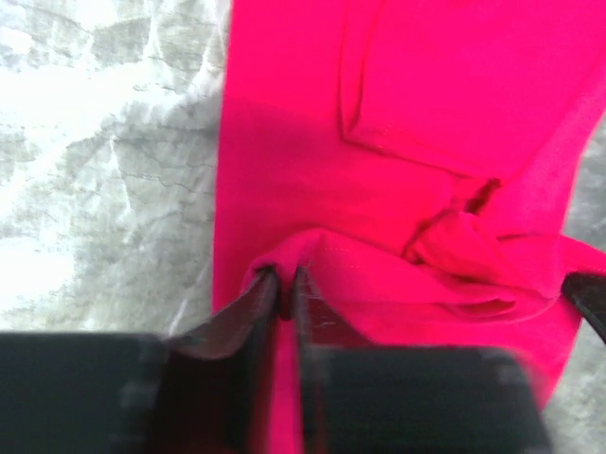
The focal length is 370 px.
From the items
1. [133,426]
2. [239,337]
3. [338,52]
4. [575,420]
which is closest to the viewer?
[133,426]

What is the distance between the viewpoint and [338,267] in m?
0.176

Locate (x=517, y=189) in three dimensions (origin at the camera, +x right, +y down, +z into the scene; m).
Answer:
(0.115, -0.021, 0.195)

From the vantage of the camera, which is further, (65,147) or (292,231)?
(292,231)

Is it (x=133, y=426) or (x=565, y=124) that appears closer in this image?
(x=133, y=426)

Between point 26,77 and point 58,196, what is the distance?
41 millimetres

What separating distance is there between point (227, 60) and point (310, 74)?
34 millimetres

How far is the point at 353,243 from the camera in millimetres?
177

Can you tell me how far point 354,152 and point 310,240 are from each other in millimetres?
45

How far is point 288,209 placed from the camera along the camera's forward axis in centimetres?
16.6

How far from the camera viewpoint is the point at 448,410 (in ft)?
0.098

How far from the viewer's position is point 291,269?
0.508 feet

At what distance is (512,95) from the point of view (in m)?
0.186

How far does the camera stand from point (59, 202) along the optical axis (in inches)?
5.32

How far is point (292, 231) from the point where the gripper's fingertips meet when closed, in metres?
0.026

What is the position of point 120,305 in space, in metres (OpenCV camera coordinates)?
(-0.075, 0.032, 0.153)

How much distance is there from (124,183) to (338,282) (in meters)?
0.103

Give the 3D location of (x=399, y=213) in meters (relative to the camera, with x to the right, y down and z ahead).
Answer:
(0.048, -0.008, 0.184)

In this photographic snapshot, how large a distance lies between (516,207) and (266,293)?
15.4 cm

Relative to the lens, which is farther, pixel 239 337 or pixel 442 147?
pixel 442 147

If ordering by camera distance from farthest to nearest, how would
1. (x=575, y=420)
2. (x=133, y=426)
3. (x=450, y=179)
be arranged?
(x=575, y=420) > (x=450, y=179) > (x=133, y=426)

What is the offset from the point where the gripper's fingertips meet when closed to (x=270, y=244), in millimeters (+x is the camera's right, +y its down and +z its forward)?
(-8, -11, 17)

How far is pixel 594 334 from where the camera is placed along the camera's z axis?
1.014ft

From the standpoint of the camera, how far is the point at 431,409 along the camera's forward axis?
0.099ft

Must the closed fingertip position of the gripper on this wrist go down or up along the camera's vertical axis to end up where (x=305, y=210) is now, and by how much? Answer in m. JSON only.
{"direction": "up", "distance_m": 0.026}

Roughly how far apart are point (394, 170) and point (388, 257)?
0.043 metres

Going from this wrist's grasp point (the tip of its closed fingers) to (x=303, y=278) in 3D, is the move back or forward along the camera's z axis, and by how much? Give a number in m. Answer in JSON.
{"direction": "back", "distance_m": 0.022}
